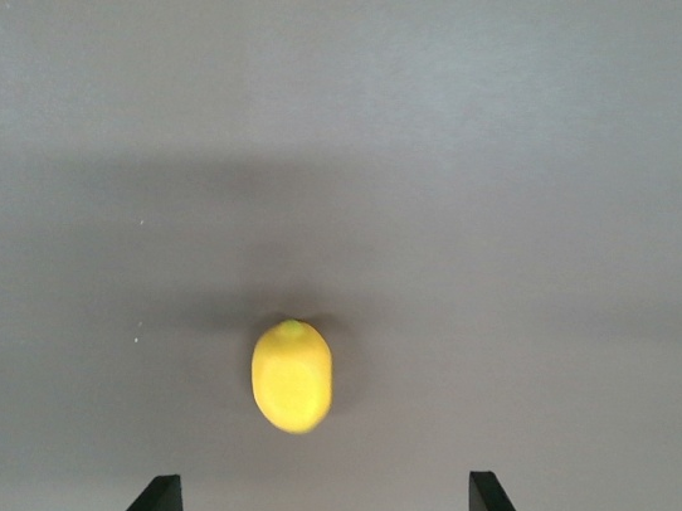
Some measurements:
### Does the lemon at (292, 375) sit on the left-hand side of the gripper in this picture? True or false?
true

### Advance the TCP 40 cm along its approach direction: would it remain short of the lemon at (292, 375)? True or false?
false

